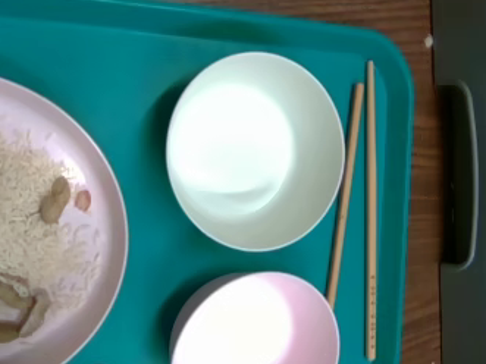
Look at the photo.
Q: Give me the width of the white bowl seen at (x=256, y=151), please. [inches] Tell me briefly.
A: 4.5 in
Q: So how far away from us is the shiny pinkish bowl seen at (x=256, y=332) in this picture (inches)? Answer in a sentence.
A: The shiny pinkish bowl seen at (x=256, y=332) sits about 13.9 in away.
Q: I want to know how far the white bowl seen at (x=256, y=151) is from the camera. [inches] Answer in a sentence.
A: I'd say 13.2 in.
